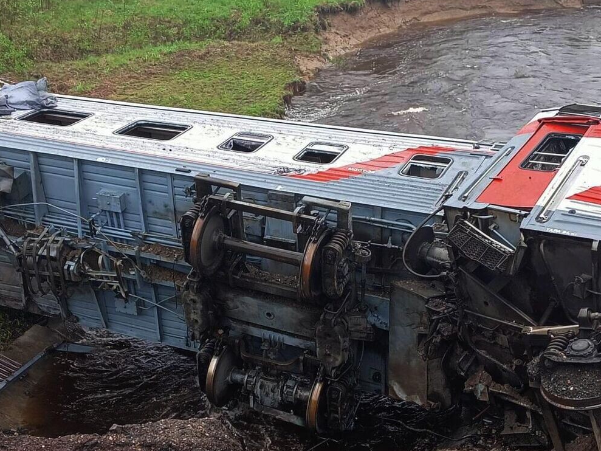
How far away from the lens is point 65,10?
84.5ft

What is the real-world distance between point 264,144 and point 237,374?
3087 millimetres

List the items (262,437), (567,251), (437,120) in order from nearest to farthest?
(567,251) → (262,437) → (437,120)

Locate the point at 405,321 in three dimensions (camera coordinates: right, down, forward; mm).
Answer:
(1138, 1048, 8730)

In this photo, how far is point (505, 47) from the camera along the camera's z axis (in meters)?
27.0

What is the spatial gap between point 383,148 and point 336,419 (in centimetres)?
347

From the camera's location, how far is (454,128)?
19671 mm

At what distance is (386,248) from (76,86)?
14.0 m

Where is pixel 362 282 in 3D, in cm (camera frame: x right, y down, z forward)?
(69, 63, 891)

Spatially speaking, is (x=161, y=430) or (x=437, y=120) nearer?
(x=161, y=430)

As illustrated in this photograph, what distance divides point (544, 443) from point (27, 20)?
20.9 m

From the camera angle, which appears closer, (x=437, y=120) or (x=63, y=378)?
(x=63, y=378)

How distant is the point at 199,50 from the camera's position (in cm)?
2412

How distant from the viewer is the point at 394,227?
28.6 ft

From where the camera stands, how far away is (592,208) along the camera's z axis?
722cm

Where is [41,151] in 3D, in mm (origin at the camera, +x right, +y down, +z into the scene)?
(-3349, -964, 10454)

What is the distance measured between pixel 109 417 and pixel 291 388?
9.35 ft

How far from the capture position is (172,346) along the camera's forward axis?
10.8 meters

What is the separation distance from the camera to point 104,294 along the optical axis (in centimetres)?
1069

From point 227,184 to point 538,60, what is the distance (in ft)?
61.9

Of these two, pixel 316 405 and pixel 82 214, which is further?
pixel 82 214

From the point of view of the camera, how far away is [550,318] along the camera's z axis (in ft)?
24.6

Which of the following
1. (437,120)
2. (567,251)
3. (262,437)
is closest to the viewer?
(567,251)
